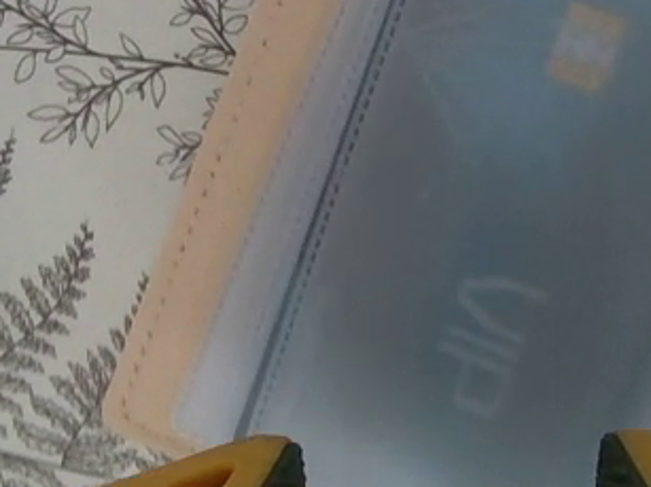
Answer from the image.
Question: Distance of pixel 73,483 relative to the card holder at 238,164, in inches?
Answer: around 2.4 in

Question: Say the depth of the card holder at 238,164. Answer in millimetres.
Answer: around 131 mm

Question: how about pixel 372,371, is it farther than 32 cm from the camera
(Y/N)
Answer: N

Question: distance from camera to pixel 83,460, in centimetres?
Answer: around 14.8 cm

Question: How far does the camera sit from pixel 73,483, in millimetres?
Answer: around 149 mm

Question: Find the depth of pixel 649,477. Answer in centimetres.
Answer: around 7.7 cm

